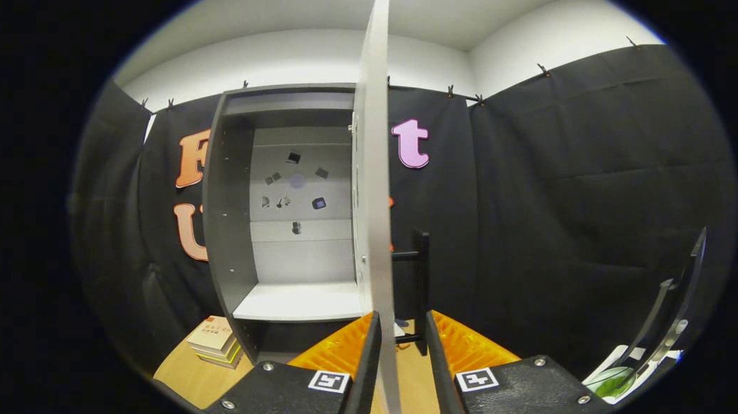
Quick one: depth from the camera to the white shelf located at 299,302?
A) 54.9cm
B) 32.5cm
A
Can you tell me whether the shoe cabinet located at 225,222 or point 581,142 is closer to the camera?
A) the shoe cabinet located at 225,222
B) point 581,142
A
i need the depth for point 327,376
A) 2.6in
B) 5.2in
A
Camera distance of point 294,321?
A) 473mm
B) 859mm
A
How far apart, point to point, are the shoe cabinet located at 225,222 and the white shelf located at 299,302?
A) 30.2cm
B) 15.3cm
A
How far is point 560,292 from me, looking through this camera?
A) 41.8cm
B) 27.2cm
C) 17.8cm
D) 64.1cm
D
